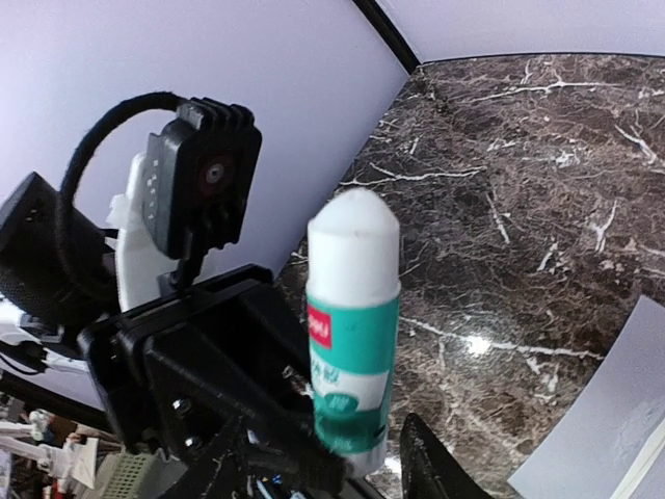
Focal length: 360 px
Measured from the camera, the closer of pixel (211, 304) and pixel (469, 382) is pixel (211, 304).
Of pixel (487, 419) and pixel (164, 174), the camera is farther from pixel (487, 419).
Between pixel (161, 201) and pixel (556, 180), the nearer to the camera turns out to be pixel (161, 201).
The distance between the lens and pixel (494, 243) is 397 mm.
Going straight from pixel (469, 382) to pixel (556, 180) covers 266 mm.
